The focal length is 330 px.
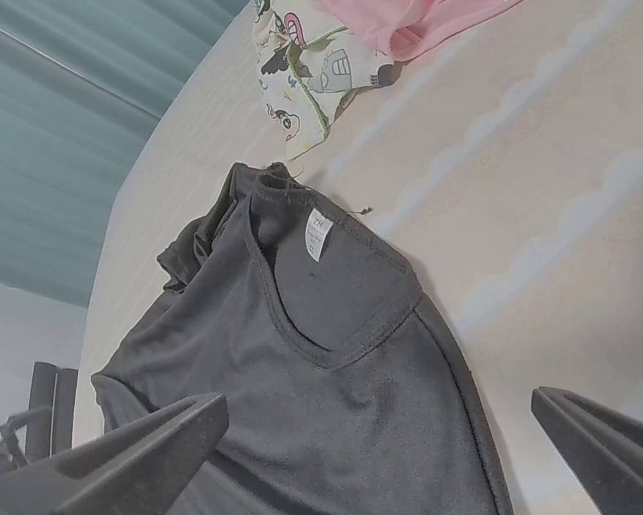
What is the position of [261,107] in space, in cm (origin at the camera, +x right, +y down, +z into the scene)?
(-8.2, -19.3, 41.2)

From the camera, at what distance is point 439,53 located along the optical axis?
0.210 meters

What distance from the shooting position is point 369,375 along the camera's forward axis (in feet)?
0.566

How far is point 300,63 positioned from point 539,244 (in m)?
0.259

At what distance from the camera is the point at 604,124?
116 mm

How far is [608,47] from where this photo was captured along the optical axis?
0.118 m

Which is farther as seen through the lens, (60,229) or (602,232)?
(60,229)

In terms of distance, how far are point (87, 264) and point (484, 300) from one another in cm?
255.9

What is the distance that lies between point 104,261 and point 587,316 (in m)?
1.244

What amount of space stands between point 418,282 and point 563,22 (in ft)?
0.603

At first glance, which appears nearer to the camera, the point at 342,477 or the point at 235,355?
the point at 342,477

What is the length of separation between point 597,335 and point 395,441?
10.4 cm

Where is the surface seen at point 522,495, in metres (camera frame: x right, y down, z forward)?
(0.076, 0.097, 0.103)

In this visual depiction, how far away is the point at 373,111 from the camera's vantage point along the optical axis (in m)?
0.244

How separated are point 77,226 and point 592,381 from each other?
2.368 m

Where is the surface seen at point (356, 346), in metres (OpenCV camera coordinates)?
(0.019, 0.050, 0.184)

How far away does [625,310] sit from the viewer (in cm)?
9.6

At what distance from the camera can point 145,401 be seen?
1.151 feet

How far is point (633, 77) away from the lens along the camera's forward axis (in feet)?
0.350

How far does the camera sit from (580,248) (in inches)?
4.56

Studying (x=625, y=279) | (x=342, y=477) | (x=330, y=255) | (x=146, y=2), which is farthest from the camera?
(x=146, y=2)

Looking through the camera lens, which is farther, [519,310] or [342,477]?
[342,477]

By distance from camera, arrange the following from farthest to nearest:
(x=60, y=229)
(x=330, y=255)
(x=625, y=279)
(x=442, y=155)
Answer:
(x=60, y=229)
(x=330, y=255)
(x=442, y=155)
(x=625, y=279)
